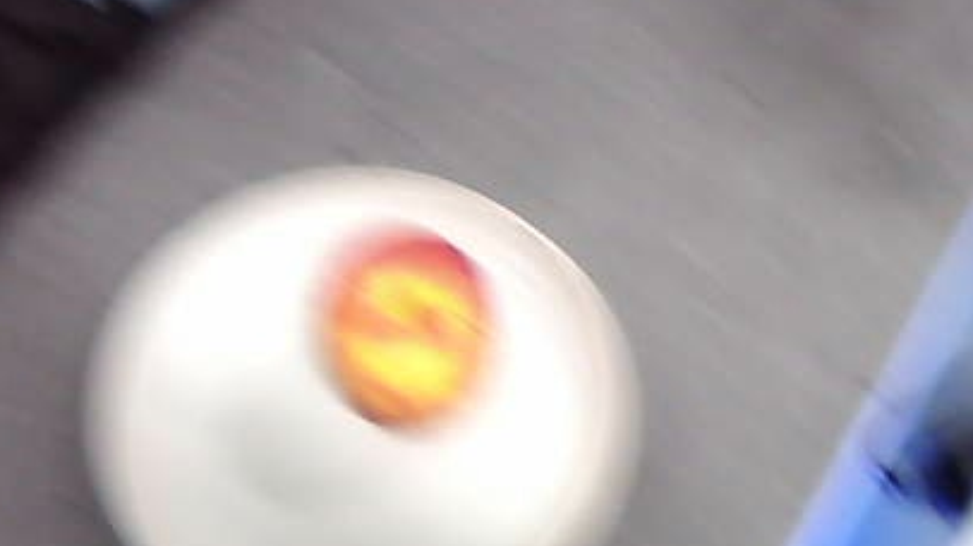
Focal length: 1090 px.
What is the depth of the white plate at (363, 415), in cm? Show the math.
Physical span ≈ 22.9 cm
Edges: (87, 414), (638, 414)
Span in pixels = 638 - 87 = 551 px
Distance from the camera = focal length · physical span / span in pixels = 1090 · 22.9 / 551 = 45.3 cm
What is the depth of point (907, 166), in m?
0.516
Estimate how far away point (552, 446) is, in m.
0.449
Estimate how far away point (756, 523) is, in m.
0.443
